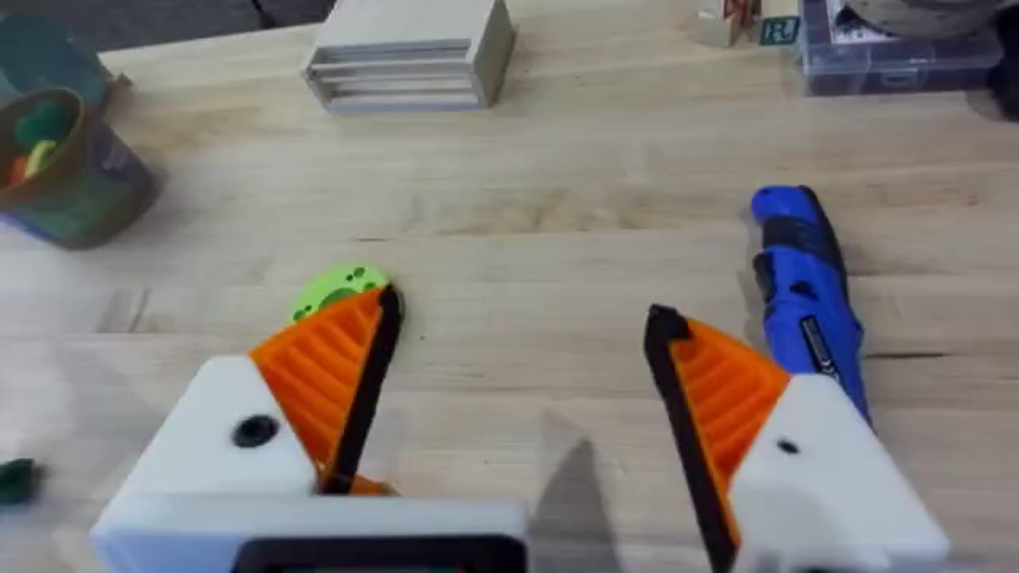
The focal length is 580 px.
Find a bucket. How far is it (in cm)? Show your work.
Location: (83, 198)
Endpoints: (8, 220), (107, 128)
Size in pixels = sqrt((107 - 8)**2 + (220 - 128)**2) = 135 px
True size ~ 11.7 cm
Depth = focal length * true size / size in pixels = 580 * 11.7 / 135 = 50.3 cm
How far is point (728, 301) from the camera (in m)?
0.408
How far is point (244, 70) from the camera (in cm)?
68.1
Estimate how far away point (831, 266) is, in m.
0.366
